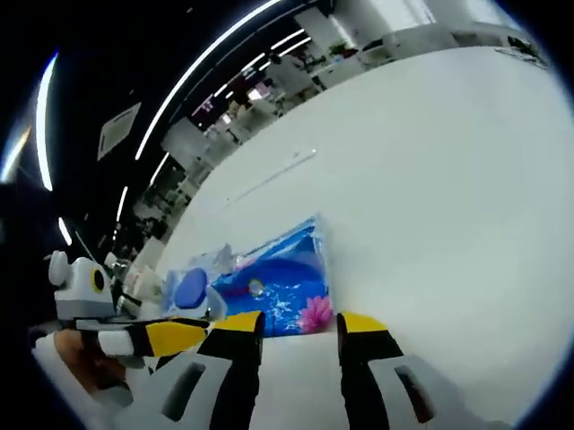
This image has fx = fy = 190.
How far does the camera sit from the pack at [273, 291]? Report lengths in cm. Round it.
16 cm.
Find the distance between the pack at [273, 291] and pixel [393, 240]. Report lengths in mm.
111 mm.
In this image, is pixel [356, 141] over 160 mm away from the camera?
Yes.
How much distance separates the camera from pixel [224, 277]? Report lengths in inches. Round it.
7 in.
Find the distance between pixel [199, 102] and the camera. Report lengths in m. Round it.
3.83 m.
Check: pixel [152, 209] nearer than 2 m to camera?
No.
